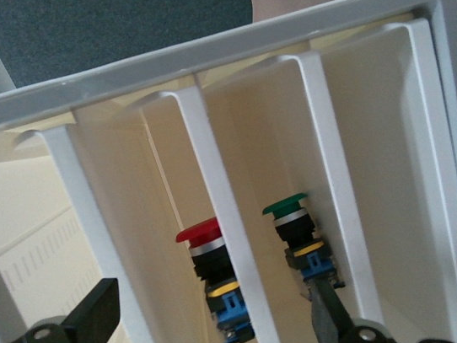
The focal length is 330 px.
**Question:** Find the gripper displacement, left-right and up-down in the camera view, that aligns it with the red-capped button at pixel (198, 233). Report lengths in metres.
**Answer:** 0.01 to the left; 0.02 up

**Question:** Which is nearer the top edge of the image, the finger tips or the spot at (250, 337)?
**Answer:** the finger tips

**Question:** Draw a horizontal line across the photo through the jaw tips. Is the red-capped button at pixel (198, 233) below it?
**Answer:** no

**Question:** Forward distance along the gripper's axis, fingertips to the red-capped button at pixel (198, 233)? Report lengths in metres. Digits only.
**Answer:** 0.04

